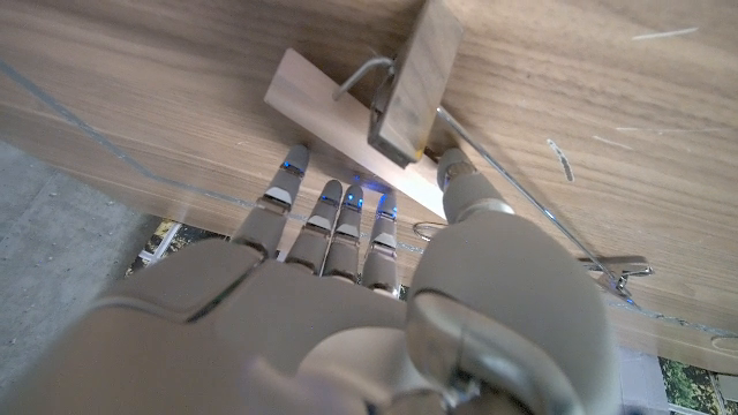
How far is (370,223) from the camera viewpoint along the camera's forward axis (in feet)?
0.92

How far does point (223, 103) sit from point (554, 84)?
0.569ft

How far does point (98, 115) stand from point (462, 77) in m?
0.29

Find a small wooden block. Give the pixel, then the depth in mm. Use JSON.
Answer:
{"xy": [416, 80], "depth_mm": 83}

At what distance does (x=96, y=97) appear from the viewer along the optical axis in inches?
7.44

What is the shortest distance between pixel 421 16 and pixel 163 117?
0.20 meters

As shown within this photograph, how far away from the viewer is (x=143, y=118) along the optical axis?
19.8cm

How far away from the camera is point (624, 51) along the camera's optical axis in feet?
0.28

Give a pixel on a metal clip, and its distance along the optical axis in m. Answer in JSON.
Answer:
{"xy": [616, 271], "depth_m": 0.226}

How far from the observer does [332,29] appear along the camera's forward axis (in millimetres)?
101

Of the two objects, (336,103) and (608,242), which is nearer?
(336,103)

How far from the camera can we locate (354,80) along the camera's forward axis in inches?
4.15

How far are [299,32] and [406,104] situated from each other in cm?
6.0

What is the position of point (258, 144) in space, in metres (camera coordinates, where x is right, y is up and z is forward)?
(-0.085, 0.050, 0.191)

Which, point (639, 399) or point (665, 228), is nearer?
point (665, 228)

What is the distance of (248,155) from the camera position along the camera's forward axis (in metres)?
0.21

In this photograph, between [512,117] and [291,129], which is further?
[291,129]

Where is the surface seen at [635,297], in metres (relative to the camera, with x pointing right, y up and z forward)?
(0.284, -0.082, 0.278)

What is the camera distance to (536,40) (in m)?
0.09
